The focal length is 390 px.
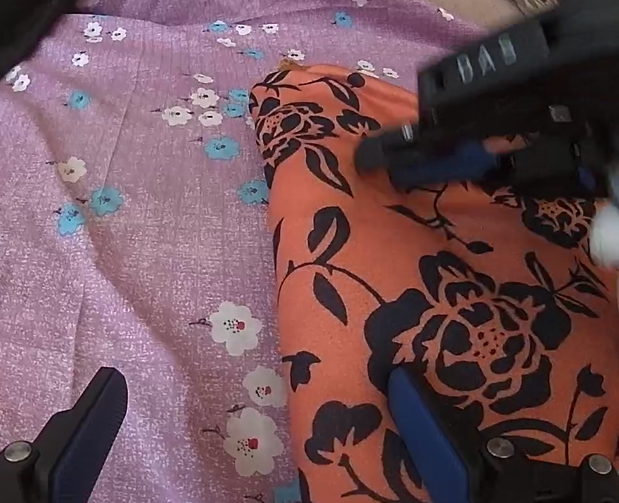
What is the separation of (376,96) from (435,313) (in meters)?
0.17

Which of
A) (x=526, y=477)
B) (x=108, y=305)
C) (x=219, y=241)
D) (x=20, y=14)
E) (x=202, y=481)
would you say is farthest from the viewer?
(x=20, y=14)

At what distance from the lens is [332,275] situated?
13.4cm

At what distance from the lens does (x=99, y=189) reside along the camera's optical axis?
199mm

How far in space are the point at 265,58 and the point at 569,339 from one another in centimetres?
35.4

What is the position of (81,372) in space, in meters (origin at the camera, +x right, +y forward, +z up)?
(-0.091, 0.131, -0.049)

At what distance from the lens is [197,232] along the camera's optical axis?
194 millimetres

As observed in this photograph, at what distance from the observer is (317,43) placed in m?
0.39

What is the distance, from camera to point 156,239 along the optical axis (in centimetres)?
18.5

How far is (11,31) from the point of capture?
0.934 feet

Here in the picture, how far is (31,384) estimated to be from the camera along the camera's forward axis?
0.12m

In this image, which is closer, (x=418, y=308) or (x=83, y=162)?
(x=418, y=308)

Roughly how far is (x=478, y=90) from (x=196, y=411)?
13.9 centimetres

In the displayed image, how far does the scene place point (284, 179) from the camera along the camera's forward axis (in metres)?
0.17

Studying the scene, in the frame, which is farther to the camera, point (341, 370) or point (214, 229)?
point (214, 229)

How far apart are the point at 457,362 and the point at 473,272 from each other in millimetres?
41

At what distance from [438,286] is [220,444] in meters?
0.10

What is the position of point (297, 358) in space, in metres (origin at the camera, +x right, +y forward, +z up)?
(-0.003, 0.123, -0.035)

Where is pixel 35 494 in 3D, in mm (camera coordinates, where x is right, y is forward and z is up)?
(-50, 49, -47)

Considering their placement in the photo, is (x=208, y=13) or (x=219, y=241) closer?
(x=219, y=241)

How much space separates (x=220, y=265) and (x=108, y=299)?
56 millimetres

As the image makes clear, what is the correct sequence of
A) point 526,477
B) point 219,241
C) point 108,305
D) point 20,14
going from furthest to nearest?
point 20,14 → point 219,241 → point 108,305 → point 526,477

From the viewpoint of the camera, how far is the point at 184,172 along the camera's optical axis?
0.22 m
